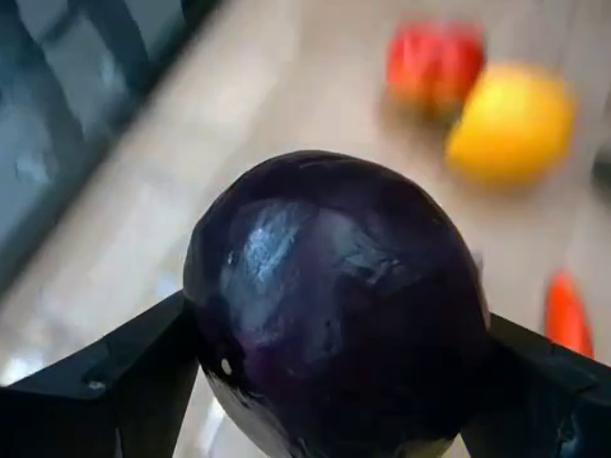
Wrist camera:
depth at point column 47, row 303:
31.3 centimeters
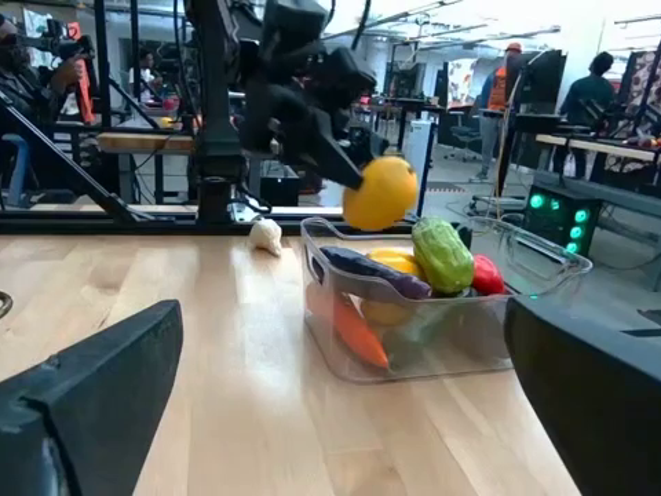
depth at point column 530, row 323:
9.8 centimeters
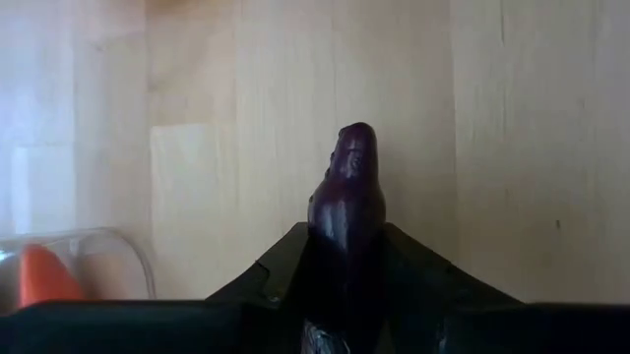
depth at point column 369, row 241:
8.9 centimeters
